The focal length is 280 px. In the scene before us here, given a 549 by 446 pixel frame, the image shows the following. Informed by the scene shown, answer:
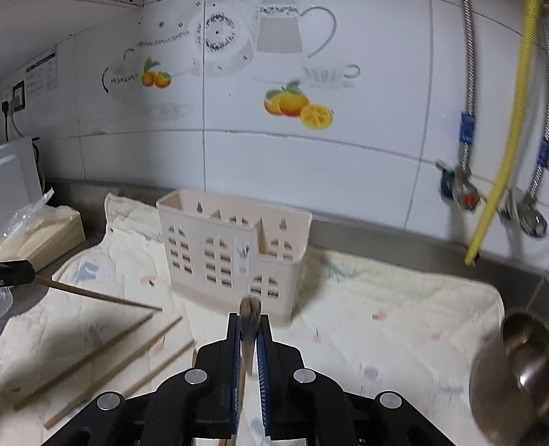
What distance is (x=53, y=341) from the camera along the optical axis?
269mm

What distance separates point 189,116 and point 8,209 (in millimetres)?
454

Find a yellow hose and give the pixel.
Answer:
(518, 114)

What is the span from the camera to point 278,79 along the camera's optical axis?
0.36 meters

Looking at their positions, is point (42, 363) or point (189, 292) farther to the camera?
point (189, 292)

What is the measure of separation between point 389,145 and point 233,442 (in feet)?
1.32

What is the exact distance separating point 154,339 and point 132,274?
153 millimetres

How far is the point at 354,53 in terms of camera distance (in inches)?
12.63

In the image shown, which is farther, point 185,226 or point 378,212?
point 378,212

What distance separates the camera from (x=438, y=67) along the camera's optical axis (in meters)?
0.29

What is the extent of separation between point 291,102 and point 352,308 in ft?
1.02

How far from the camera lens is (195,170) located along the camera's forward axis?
462 mm

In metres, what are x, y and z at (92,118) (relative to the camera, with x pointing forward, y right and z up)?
(0.470, -0.370, 0.231)

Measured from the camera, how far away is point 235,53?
36.1cm

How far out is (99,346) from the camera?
0.28 m

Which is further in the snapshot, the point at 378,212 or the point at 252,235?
the point at 378,212

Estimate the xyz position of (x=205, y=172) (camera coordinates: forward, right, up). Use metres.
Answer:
(0.458, -0.114, 0.086)

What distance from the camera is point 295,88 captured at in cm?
36.4

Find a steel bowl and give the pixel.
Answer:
[527, 384]

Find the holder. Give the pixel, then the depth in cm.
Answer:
(231, 252), 32.3 cm
